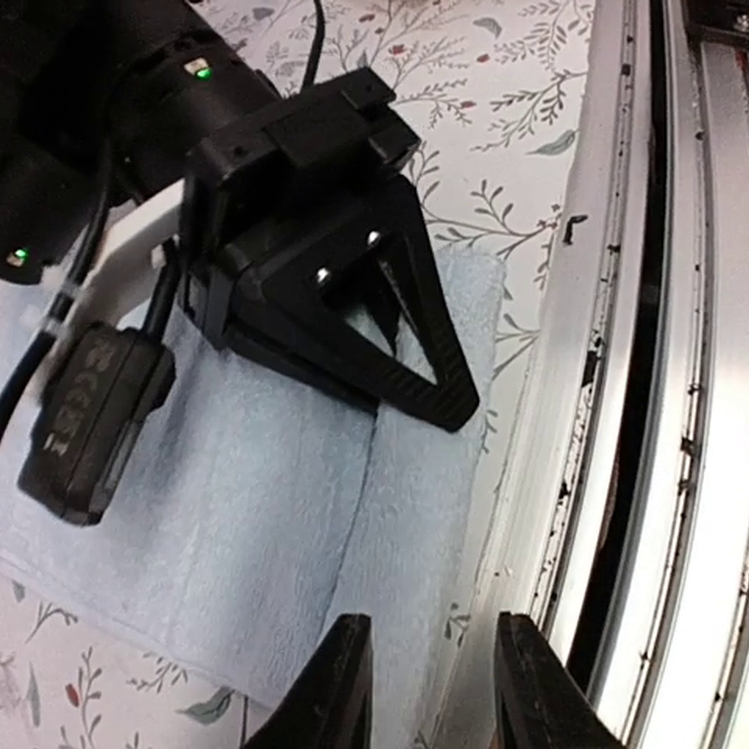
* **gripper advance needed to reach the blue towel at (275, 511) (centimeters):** 8.0
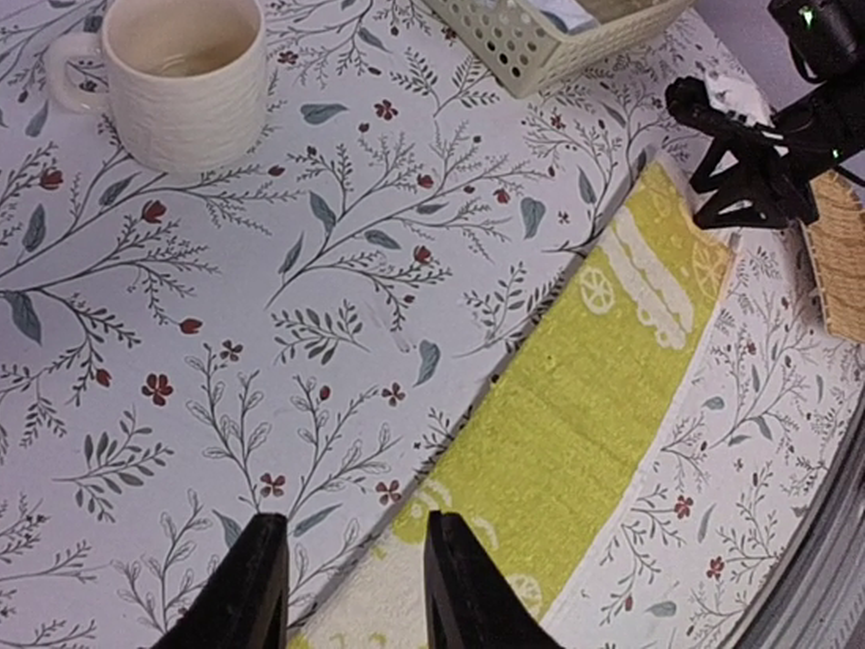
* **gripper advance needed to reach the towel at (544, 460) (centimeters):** 15.0
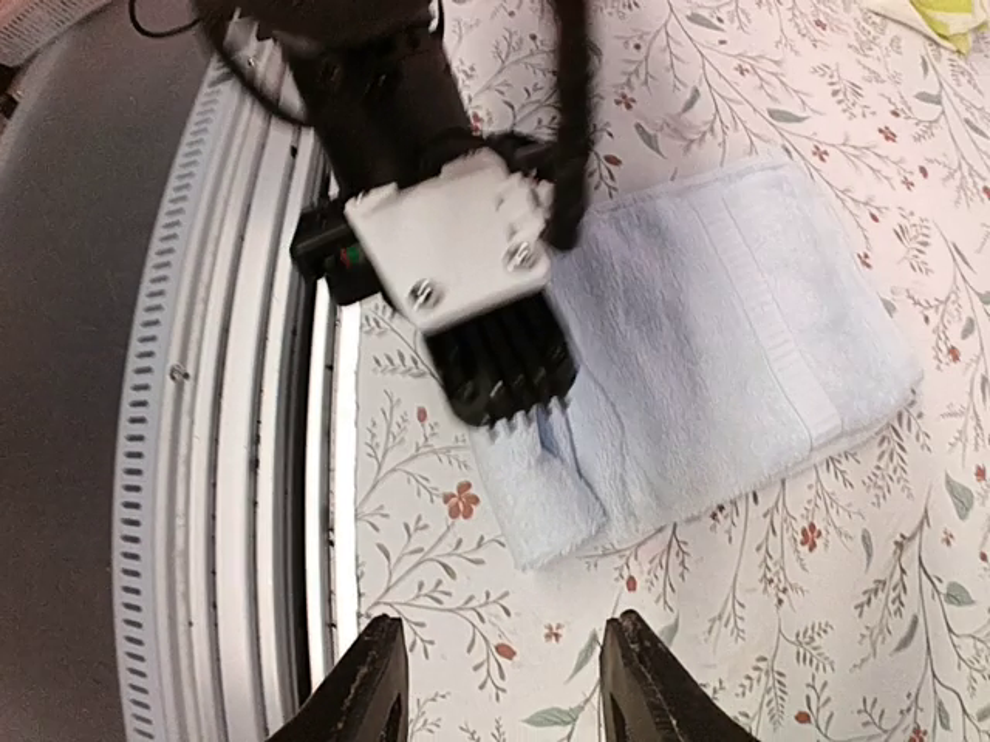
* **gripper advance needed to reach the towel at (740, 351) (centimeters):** 18.0
